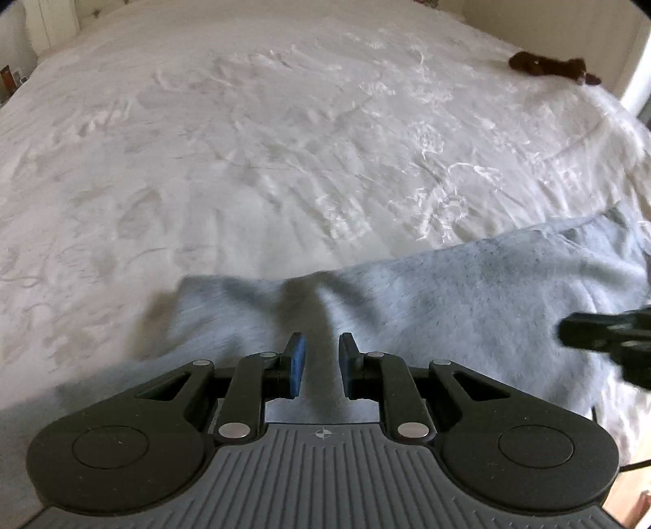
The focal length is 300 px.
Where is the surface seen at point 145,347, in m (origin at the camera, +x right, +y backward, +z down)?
(-0.126, -0.176, 0.050)

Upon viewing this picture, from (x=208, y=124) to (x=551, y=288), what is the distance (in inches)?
16.32

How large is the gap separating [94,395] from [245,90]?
40.9 centimetres

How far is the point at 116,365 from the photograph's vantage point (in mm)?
165

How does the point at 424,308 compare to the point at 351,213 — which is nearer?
the point at 424,308

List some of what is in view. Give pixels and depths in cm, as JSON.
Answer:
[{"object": "white embroidered bedspread", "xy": [263, 143], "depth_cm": 29.9}]

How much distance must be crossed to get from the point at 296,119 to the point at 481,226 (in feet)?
0.789

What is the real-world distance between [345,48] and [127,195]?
19.38 inches

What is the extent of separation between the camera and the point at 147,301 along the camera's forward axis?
0.202 m

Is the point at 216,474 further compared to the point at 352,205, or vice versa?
the point at 352,205

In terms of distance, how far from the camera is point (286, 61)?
0.423 meters

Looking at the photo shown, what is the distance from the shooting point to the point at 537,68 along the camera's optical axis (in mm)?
479

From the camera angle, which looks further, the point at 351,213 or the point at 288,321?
the point at 351,213

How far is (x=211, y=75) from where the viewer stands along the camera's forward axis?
39.3 cm

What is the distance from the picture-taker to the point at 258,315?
0.624 ft

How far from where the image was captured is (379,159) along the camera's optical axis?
29.5 cm

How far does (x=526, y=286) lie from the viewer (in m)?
0.220

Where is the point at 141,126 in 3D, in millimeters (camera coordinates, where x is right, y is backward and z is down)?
(-255, -320, -204)
